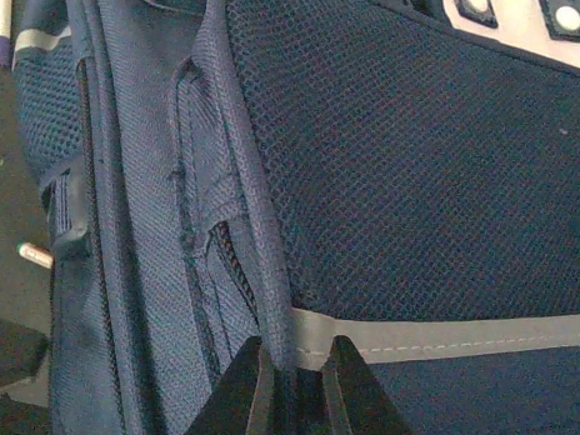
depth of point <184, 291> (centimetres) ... 10.8
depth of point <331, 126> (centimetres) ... 11.7
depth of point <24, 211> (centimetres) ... 42.4
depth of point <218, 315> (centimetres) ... 10.3
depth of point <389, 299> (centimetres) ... 11.0
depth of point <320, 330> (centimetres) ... 8.8
